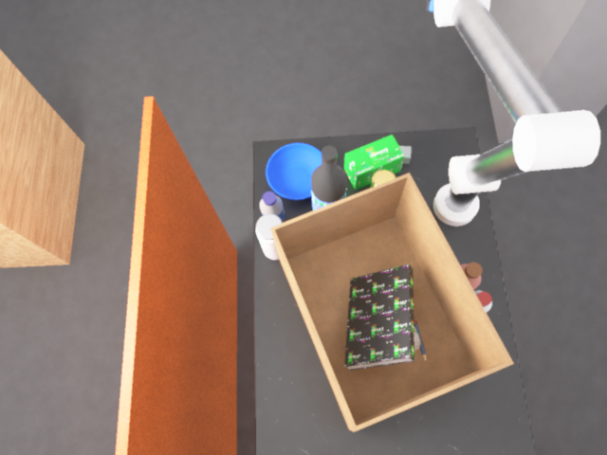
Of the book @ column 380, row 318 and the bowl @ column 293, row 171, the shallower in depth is the book.
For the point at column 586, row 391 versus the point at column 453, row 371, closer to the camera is the point at column 453, row 371.
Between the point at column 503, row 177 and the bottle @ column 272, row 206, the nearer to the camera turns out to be the point at column 503, row 177.
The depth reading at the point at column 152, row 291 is 1061 mm.
